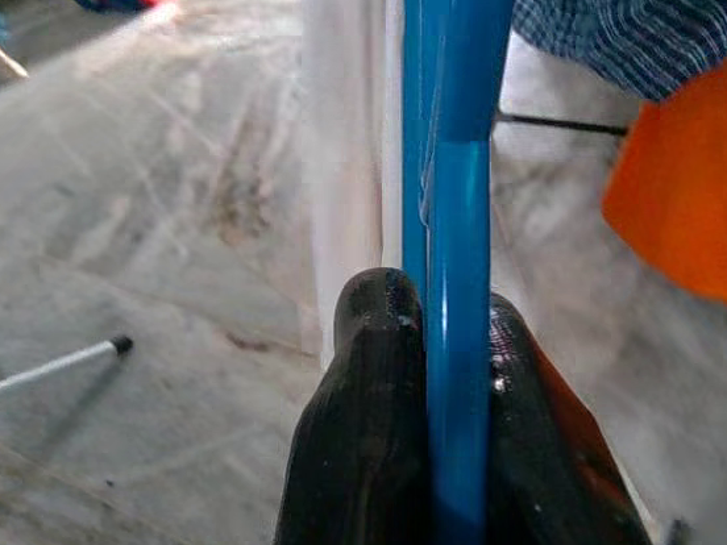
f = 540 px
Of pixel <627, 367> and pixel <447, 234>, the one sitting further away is pixel <627, 367>.
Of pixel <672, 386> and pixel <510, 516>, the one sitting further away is pixel <672, 386>.
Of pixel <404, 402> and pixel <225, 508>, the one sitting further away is pixel <225, 508>.
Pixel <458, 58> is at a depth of fifty-eight millimetres.
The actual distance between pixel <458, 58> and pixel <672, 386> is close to eight hundred sixty-two millimetres.
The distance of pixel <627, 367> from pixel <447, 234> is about eight hundred forty-four millimetres.
